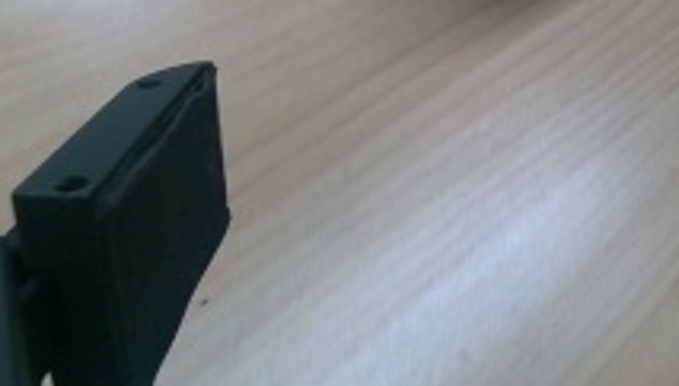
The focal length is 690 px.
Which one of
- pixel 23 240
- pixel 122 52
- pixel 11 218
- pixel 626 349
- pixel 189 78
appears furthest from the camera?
pixel 122 52

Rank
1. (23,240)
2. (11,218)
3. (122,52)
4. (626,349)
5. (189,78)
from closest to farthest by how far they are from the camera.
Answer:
(23,240), (189,78), (626,349), (11,218), (122,52)

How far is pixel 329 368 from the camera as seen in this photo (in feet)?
0.626

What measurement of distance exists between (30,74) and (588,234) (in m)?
0.200

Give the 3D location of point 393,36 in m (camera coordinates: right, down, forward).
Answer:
(0.021, -0.060, 0.260)

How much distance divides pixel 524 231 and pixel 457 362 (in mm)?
47

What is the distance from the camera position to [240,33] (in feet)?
0.865

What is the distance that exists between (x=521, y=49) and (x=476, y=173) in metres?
0.062

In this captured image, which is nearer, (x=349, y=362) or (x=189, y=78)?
(x=189, y=78)

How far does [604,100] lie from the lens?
23.8 centimetres

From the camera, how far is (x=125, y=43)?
0.862 feet

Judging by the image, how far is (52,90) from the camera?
0.821 feet

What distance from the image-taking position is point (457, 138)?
0.758 feet

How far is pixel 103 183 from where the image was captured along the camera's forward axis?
2.98 inches

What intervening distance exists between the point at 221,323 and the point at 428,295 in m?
0.058

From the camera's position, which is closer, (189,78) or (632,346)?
(189,78)

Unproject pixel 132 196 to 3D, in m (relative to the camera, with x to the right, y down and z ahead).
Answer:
(-0.022, 0.000, 0.078)

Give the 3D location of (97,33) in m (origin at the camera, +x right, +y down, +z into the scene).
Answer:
(-0.091, -0.061, 0.266)

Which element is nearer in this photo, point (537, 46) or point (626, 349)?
point (626, 349)

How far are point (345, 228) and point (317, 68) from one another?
6.8 cm

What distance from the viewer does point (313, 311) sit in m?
0.200

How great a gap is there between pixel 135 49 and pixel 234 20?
0.038 m

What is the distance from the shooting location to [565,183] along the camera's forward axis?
0.219 m
